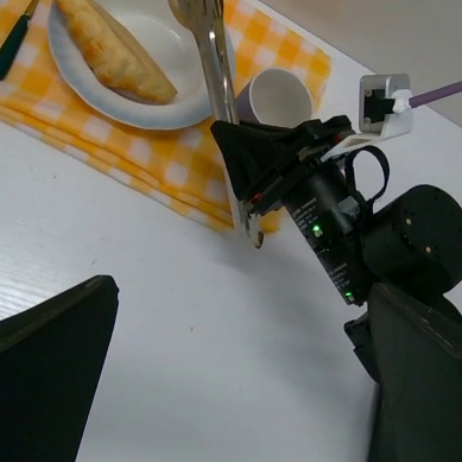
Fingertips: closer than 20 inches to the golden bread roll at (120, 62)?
yes
